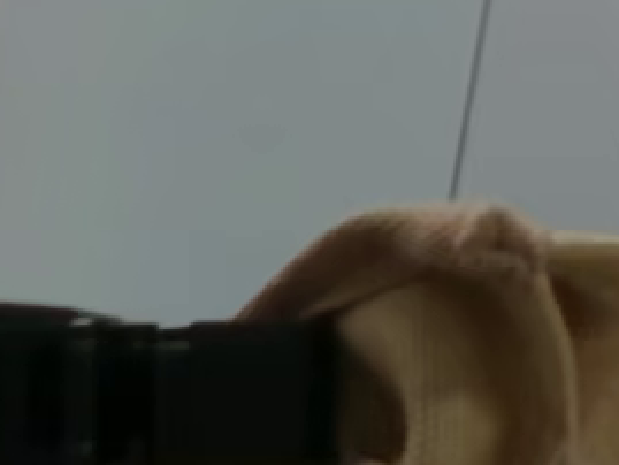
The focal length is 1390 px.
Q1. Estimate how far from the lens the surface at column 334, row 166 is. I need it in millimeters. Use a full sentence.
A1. The estimated depth of the surface at column 334, row 166 from the camera is 698 mm.

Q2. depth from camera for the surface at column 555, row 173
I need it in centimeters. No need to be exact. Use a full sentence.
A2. From where the picture was taken, the surface at column 555, row 173 is about 62 cm away.

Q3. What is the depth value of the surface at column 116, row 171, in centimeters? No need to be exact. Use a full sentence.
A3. The distance between the lens and the surface at column 116, row 171 is 80 cm.

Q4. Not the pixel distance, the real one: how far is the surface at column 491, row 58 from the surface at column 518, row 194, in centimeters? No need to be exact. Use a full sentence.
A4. A string stretched from the surface at column 491, row 58 to the surface at column 518, row 194 would measure 7 cm.

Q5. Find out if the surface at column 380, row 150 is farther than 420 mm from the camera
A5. yes

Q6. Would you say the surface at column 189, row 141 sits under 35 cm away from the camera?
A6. no

